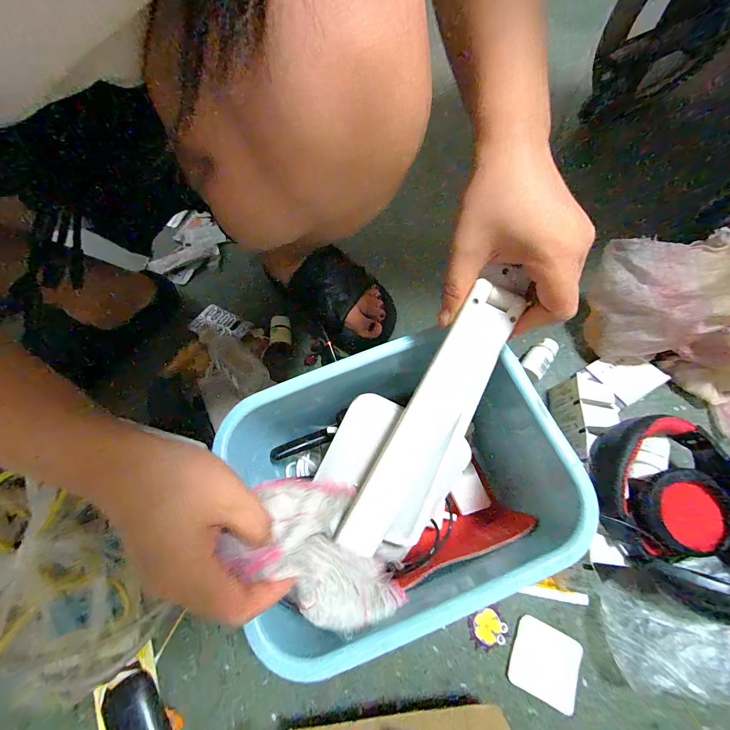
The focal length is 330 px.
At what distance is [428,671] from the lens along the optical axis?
0.338m

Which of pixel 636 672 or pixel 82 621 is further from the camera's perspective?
pixel 636 672

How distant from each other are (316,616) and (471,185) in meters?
0.302

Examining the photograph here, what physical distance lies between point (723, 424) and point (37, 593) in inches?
29.26

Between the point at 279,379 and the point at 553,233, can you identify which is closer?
the point at 553,233

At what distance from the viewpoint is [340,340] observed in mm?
468

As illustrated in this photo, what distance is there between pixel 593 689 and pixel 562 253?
427mm

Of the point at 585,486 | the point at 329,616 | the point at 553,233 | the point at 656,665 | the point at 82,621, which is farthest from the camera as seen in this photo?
the point at 656,665

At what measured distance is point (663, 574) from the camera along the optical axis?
31.9cm

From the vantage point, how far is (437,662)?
342 millimetres

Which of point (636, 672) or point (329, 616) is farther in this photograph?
point (636, 672)

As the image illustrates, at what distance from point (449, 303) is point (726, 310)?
0.354 meters

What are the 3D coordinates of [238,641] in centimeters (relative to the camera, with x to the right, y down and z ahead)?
(-13.8, 30.2, 36.2)

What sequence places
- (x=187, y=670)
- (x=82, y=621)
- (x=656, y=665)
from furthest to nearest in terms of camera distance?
(x=187, y=670), (x=656, y=665), (x=82, y=621)

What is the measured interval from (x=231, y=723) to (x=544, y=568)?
13.74 inches

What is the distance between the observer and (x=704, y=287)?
38.9 cm

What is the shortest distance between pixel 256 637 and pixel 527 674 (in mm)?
289

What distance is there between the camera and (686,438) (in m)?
0.370

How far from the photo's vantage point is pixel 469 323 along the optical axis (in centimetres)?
23.9

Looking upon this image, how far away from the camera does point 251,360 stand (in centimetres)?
48.9

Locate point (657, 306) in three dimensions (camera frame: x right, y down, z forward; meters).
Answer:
(0.347, -0.069, 0.393)

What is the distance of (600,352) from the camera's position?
0.456 m

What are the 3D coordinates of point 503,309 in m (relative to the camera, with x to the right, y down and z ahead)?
(0.097, -0.039, 0.232)
